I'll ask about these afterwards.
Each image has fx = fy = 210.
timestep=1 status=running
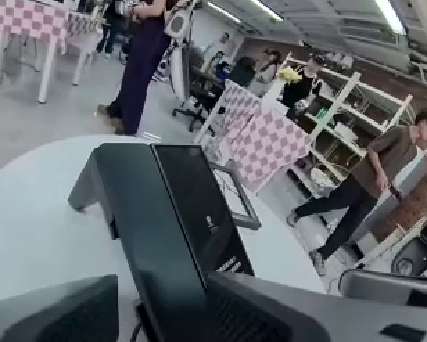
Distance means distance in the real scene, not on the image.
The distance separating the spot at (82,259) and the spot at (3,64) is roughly 2.7 m.
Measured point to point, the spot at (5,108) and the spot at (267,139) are 2.0 m apart.
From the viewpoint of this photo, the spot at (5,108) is 1.0 m away.
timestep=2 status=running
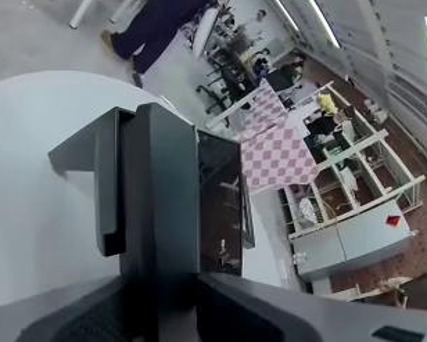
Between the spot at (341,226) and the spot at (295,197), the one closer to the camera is the spot at (341,226).
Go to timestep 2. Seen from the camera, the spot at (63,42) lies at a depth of 1.0 m.
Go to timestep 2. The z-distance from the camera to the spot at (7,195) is 0.1 m.
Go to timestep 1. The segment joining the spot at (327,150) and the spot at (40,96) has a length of 4.0 m.
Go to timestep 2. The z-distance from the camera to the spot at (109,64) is 1.4 m.
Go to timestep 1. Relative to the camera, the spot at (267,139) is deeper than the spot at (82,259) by 1.5 m.
